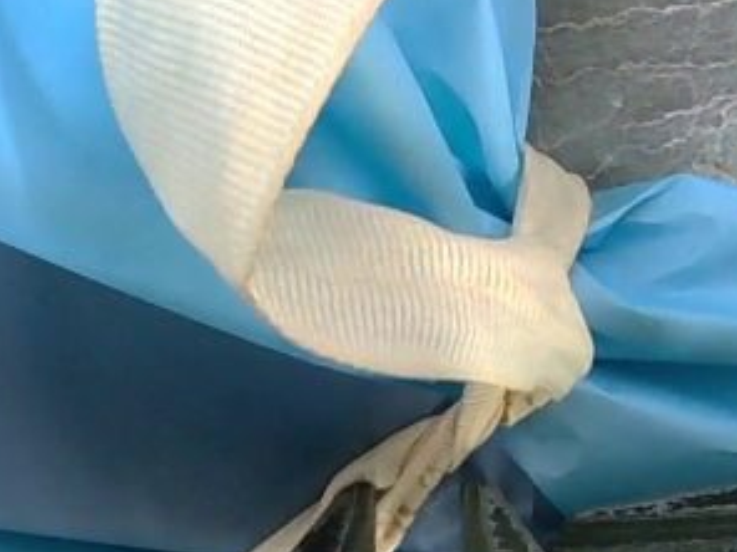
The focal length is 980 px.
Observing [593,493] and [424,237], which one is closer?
[424,237]

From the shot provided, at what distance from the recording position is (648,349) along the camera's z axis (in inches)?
5.51

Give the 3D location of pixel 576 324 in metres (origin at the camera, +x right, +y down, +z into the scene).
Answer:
(0.027, 0.006, 0.125)

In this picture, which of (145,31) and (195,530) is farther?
(195,530)

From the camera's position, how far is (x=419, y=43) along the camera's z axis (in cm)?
13.2

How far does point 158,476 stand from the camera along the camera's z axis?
12.9 centimetres

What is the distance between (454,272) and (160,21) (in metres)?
0.041

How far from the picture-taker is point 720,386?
0.143 meters

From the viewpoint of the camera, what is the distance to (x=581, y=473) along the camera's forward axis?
0.458 ft

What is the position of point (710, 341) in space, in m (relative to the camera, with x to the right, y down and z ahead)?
(0.050, 0.010, 0.140)

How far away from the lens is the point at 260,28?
0.089 meters

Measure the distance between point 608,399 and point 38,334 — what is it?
7.7 centimetres

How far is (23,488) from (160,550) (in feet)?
0.069

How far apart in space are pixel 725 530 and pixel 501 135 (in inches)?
2.40

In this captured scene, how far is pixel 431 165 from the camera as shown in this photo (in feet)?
0.401

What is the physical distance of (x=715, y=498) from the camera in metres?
0.122

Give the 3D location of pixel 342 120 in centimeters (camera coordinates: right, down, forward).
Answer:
(-0.3, -1.8, 11.5)

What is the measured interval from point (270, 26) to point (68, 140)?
0.103 feet

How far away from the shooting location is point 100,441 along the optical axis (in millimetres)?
126

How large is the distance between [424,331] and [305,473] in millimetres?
35
